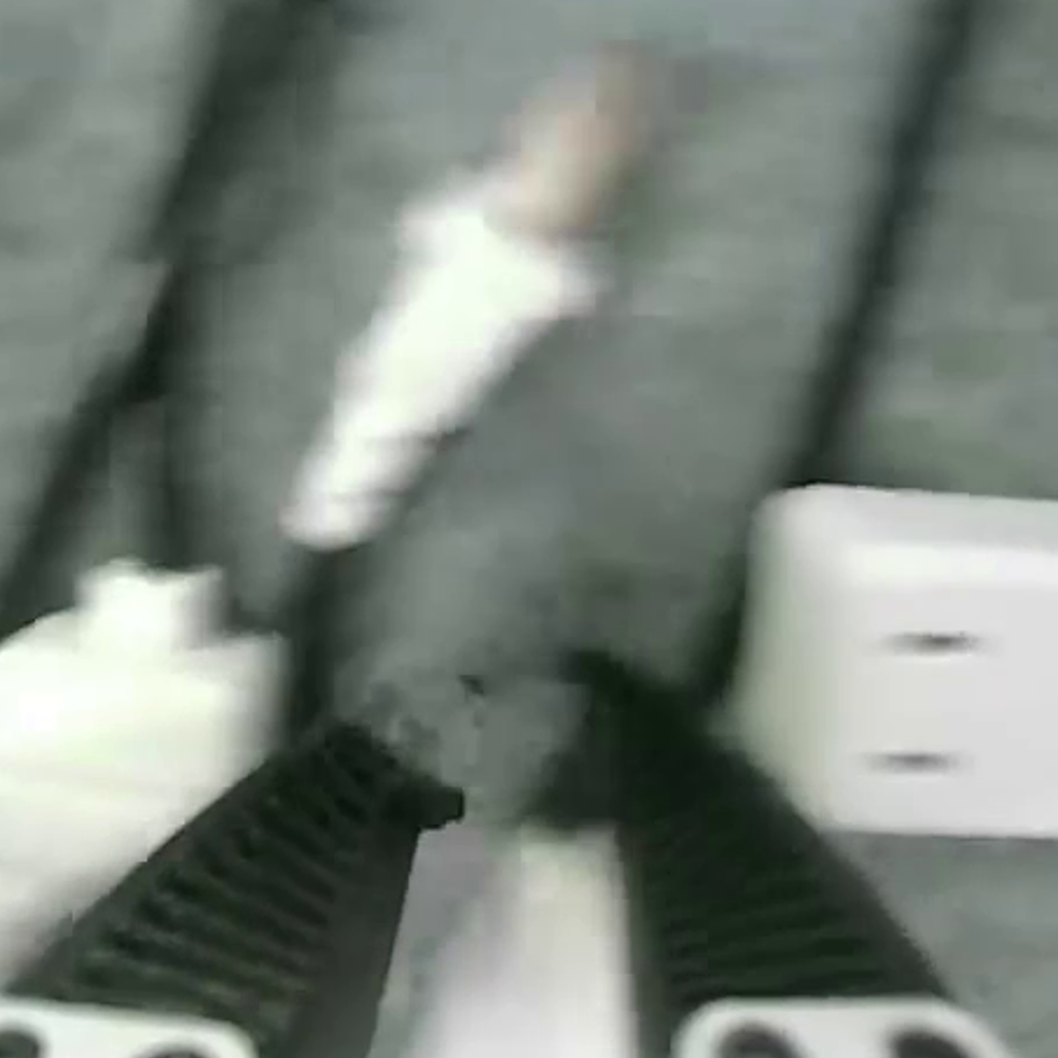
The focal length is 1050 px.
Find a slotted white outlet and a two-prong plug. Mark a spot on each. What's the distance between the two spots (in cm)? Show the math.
Slotted white outlet: pixel (1035, 669), depth ≈ 9.1 cm
Two-prong plug: pixel (440, 351), depth ≈ 10.3 cm
Gap across the image ≈ 6.0 cm
Depth gap = 10.3 - 9.1 = 1.2 cm
Total distance = √(gap across the image² + depth gap²) = √(6.0² + 1.2²) = 6.1 cm
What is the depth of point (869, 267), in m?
0.101
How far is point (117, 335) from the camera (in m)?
0.104
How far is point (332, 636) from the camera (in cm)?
11.4
